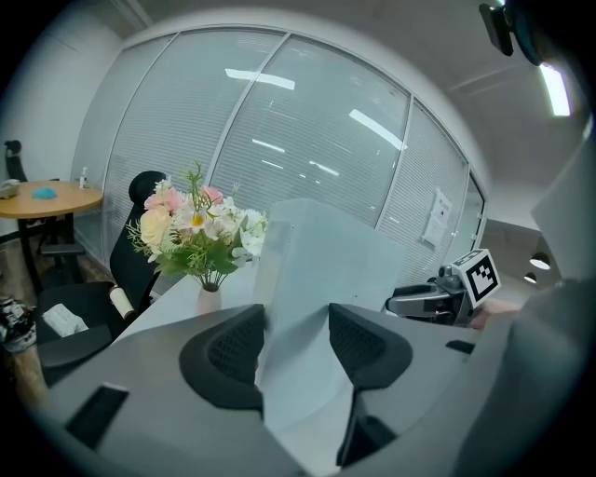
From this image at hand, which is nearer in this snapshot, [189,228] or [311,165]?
[189,228]

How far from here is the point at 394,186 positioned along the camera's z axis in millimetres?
886

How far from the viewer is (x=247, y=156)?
2.370 feet

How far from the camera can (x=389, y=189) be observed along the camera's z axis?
0.88 metres

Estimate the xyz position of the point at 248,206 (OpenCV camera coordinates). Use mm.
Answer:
(-293, -179, 792)

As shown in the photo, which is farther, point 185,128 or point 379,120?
point 379,120

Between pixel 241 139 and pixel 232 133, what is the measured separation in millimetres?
71

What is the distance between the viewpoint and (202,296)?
234 mm

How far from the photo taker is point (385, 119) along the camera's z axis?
2.474ft

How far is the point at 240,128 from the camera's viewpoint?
0.67 meters

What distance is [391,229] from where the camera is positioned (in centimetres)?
96.4

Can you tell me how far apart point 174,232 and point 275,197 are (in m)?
0.72

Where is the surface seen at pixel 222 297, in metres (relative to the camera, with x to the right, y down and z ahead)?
(-0.239, 0.191, 0.393)

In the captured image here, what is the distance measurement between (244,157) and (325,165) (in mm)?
479

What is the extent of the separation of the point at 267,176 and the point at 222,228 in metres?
0.71

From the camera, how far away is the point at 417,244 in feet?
3.44

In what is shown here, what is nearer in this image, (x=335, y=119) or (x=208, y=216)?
(x=208, y=216)

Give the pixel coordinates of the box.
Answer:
(317, 271)
